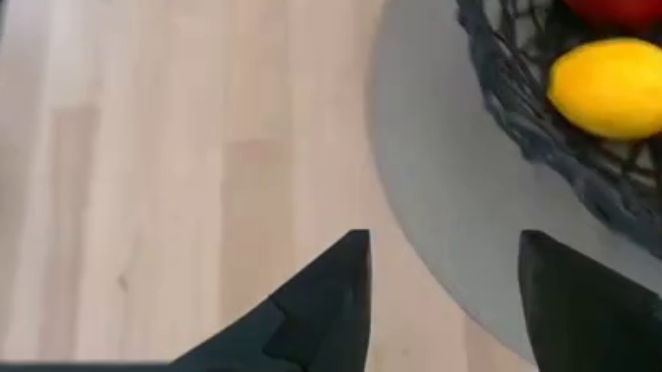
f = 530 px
Question: Identify whichever of the surface at (85,345) and the surface at (618,20) lies farther from the camera.
Answer: surface at (85,345)

Question: Okay, the surface at (82,70) versus the surface at (313,319): which one's closer to the camera?
Answer: surface at (313,319)

Question: What's the camera depth reading for the surface at (597,34)? Measure in centimeters. Number only.
Answer: 29.3

